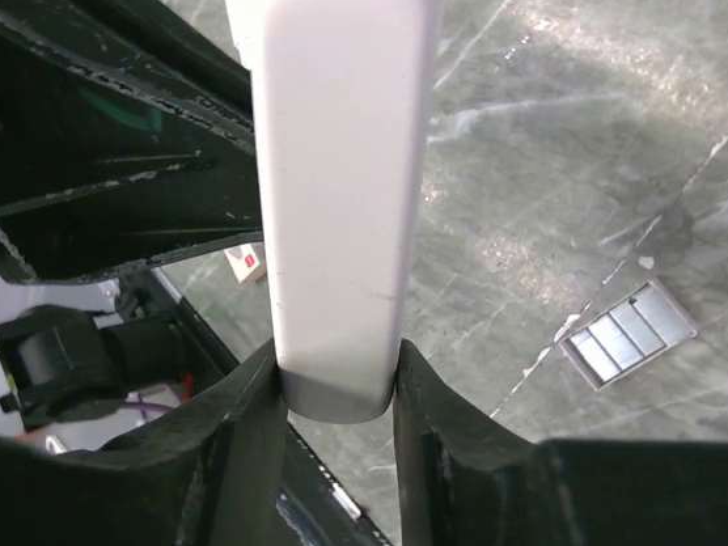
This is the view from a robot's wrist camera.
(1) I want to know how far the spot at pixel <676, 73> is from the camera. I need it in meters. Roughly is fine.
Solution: 0.23 m
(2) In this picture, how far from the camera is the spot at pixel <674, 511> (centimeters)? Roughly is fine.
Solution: 3 cm
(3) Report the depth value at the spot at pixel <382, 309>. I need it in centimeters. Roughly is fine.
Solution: 10 cm
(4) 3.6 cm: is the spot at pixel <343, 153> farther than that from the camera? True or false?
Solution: true
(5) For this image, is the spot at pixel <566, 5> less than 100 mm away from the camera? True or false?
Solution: false
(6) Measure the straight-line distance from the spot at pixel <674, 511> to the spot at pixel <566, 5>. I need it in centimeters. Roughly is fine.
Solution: 28 cm
